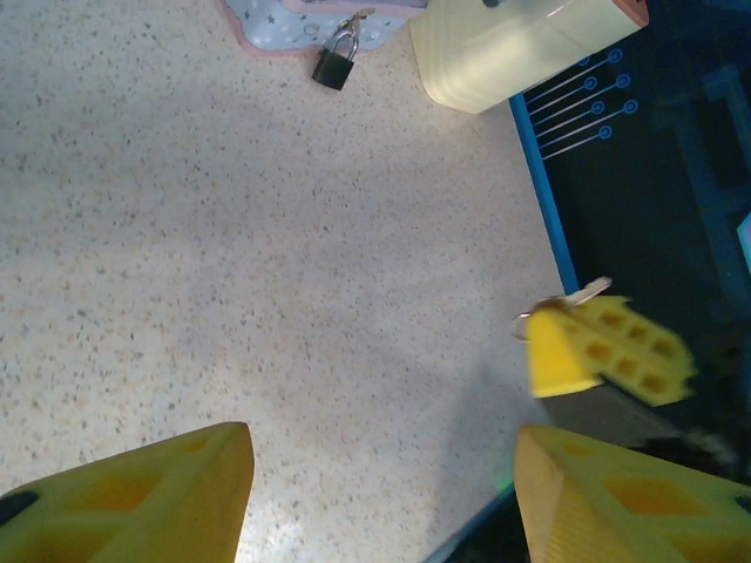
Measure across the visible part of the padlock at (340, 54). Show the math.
True size ~ 2.6 cm
Endpoints: (324, 48), (351, 59)
Apparent size = sqrt((351 - 324)**2 + (59 - 48)**2) = 29 px
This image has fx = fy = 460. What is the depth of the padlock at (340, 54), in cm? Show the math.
Depth = focal length * true size / apparent size = 460 * 2.6 / 29 = 41.2 cm
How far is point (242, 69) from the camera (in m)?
0.36
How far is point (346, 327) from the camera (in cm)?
37.6
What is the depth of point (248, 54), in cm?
36.9
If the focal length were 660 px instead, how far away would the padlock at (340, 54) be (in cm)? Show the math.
Depth = focal length * true size / apparent size = 660 * 2.6 / 29 = 59.2 cm
